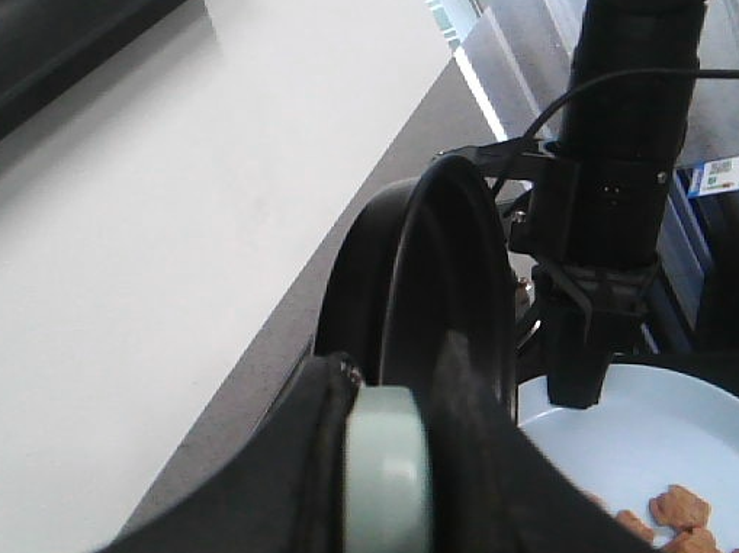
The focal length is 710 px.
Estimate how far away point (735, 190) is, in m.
0.551
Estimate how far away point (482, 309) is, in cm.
32.0
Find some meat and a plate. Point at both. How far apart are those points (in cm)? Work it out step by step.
Meat: at (680, 510), depth ≈ 35.6 cm
Plate: at (664, 428), depth ≈ 39.1 cm
Offset in the image plane ≈ 3.2 cm
Depth offset = 39.1 - 35.6 = 3.5 cm
Distance = sqrt(offset in the image plane^2 + depth offset^2) = sqrt(3.2^2 + 3.5^2) = 4.7 cm
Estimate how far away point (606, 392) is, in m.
0.407
